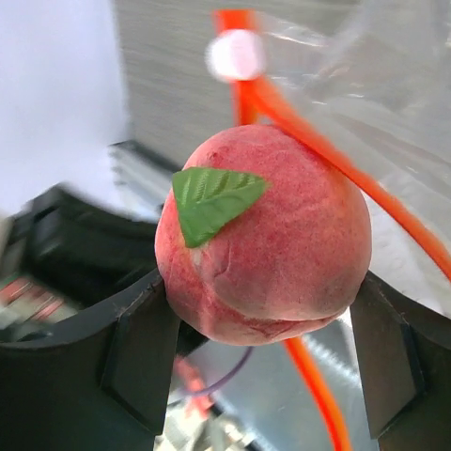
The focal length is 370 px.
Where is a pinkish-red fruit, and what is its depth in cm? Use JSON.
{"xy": [274, 244], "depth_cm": 10.1}
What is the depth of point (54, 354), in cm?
5.5
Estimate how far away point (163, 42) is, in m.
0.447
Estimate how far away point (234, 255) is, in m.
0.100
